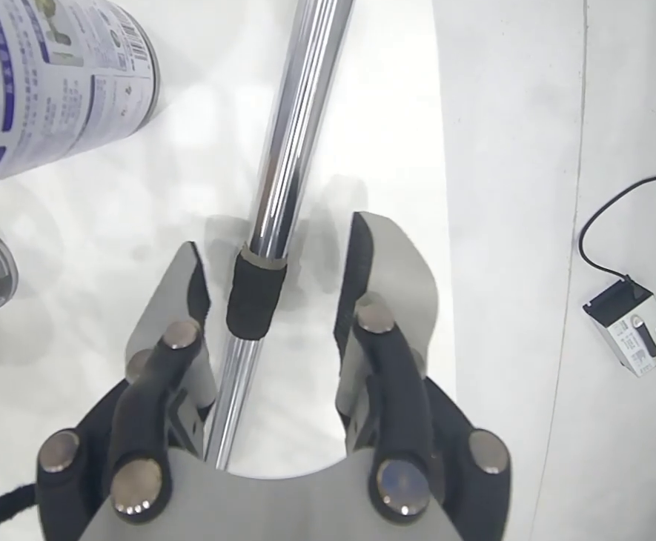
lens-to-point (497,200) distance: 0.799 meters.
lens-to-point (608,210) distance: 0.821 meters.
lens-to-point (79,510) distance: 0.062 meters.
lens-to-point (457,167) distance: 0.762 meters.
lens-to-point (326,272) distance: 0.153 meters.
